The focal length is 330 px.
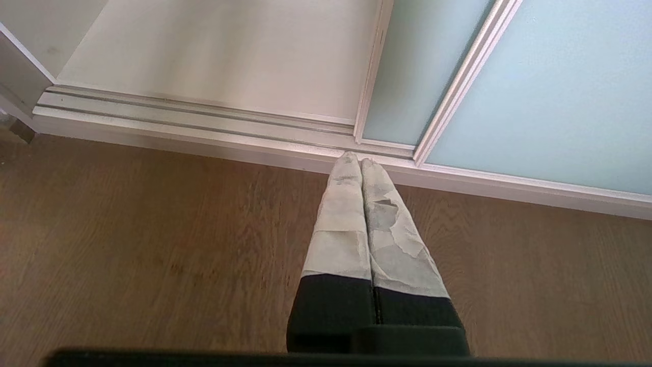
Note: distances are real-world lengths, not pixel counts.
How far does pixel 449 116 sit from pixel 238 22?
2.014ft

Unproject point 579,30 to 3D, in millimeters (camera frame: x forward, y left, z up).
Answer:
(387, -301, 184)

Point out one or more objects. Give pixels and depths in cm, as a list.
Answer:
- floor track (193, 119): 72.7 cm

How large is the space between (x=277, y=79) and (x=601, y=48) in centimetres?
60.1

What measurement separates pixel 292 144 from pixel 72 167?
1.656 ft

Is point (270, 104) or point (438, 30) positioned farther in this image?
point (270, 104)

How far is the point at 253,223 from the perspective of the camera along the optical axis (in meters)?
0.710

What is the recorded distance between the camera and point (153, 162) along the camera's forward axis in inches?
29.70

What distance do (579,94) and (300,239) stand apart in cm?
54.3

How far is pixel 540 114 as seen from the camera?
1.696ft

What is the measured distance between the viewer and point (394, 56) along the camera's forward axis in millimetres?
497

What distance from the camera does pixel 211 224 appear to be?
2.302 ft

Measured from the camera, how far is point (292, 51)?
0.818 metres

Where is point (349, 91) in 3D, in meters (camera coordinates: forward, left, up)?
(0.779, -0.052, 0.223)

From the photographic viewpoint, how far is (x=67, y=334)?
598 mm

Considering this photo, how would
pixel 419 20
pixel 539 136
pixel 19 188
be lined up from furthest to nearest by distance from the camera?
pixel 19 188
pixel 539 136
pixel 419 20

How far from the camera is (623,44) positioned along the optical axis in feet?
1.307

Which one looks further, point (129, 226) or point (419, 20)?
point (129, 226)
